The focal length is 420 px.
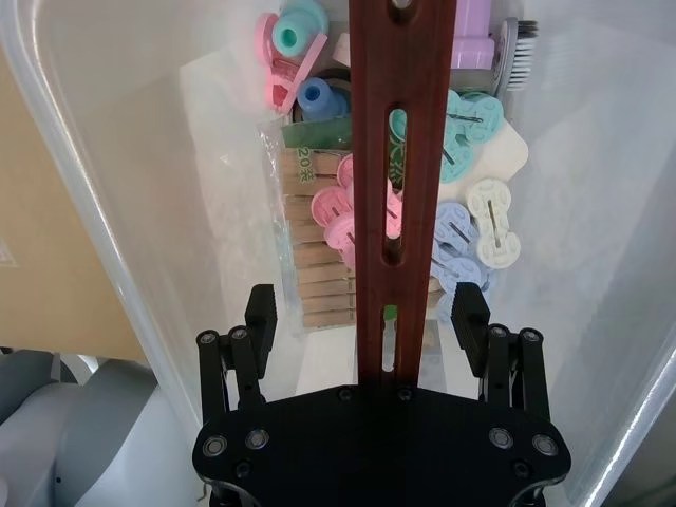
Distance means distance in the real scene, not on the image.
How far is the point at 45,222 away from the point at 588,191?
44.4 centimetres

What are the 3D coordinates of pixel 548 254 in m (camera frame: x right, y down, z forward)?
(0.152, 0.000, 0.295)

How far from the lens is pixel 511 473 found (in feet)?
0.331

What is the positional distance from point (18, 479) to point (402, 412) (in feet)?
1.778

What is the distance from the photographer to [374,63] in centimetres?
8.5

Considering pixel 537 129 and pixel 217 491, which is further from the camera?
pixel 537 129

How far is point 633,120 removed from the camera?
233 mm

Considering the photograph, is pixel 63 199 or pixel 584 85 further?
pixel 63 199

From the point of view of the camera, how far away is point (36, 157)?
0.338m

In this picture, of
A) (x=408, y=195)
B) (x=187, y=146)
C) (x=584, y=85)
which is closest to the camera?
(x=408, y=195)

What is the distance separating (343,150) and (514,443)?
181mm

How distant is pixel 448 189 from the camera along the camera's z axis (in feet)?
0.806

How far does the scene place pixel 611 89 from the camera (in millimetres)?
222

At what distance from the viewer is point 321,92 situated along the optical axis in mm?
221

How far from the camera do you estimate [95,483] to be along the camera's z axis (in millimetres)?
474

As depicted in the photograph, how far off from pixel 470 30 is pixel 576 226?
0.154 meters

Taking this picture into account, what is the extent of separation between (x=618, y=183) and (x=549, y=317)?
4.67 inches

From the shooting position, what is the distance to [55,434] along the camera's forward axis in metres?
0.500

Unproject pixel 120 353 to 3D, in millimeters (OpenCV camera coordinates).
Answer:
(-249, 115, 478)

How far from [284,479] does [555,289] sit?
0.280 metres

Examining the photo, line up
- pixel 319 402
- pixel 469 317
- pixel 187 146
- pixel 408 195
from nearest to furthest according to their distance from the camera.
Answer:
pixel 408 195 → pixel 319 402 → pixel 469 317 → pixel 187 146

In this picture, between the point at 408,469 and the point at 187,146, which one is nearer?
the point at 408,469

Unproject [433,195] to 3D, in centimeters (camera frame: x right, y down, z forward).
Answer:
(2.4, -1.4, 10.2)
